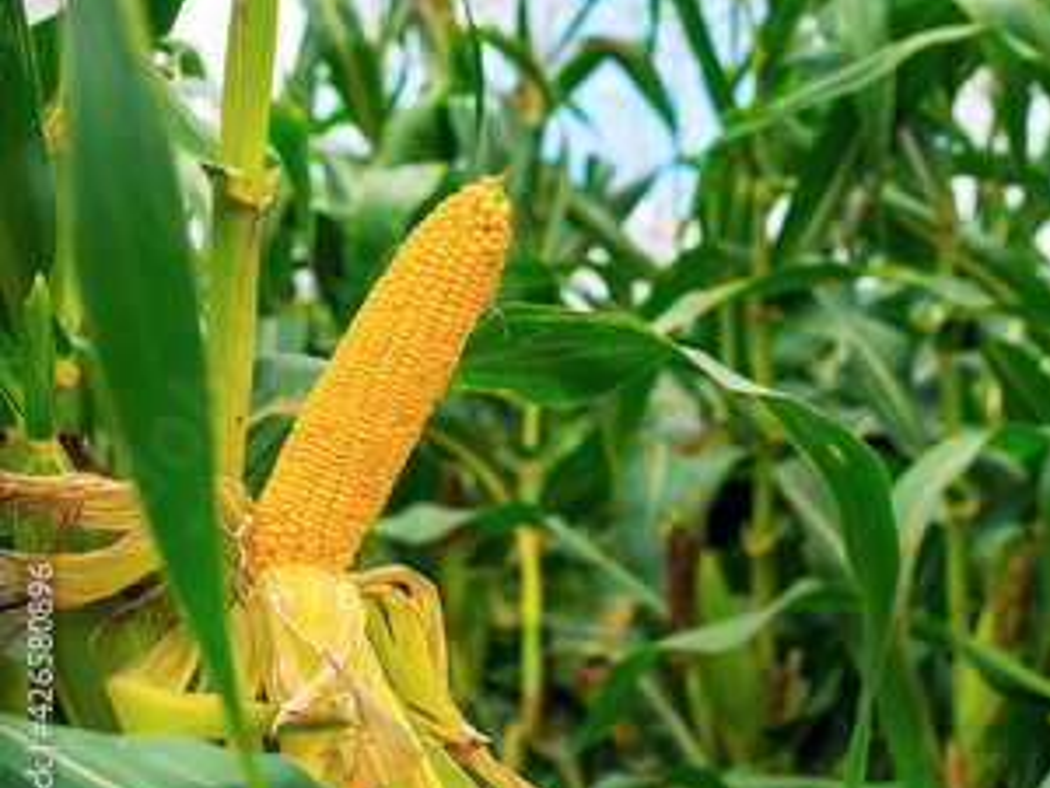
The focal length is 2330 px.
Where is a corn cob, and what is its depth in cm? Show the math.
Position in the image: (383, 386)
Edge pixels: (281, 565), (498, 180)
Size in the image = sqrt((498 - 281)**2 + (565 - 180)**2) = 442 px
Actual size ~ 18.0 cm
Depth = focal length * actual size / size in the image = 2330 * 18.0 / 442 = 94.9 cm
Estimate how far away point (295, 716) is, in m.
0.884
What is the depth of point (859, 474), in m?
1.075
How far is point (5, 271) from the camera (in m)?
0.998
